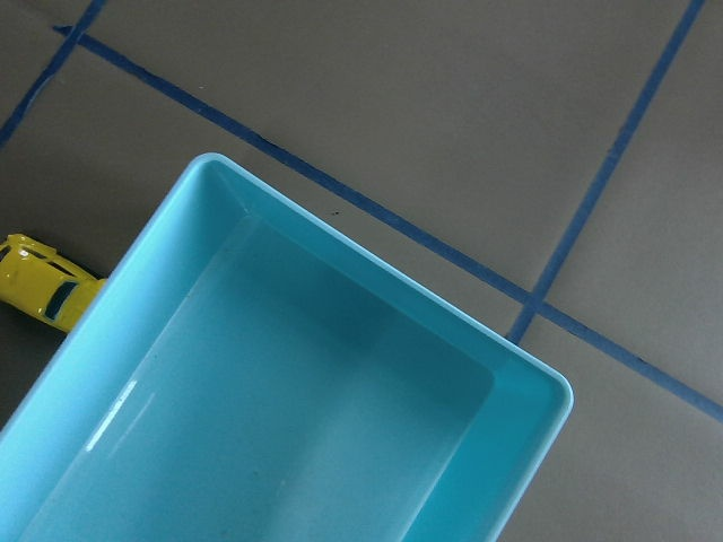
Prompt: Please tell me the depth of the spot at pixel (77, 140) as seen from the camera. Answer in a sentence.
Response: The depth of the spot at pixel (77, 140) is 0.396m.

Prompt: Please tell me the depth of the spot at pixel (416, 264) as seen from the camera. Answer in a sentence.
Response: The depth of the spot at pixel (416, 264) is 0.393m.

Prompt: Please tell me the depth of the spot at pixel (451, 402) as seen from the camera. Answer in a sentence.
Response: The depth of the spot at pixel (451, 402) is 0.380m.

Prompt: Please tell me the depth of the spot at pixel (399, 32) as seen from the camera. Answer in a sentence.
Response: The depth of the spot at pixel (399, 32) is 0.413m.

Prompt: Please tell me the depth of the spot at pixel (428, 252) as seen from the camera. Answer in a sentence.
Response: The depth of the spot at pixel (428, 252) is 0.395m.

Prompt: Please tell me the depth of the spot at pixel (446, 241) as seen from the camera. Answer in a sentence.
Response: The depth of the spot at pixel (446, 241) is 0.396m.

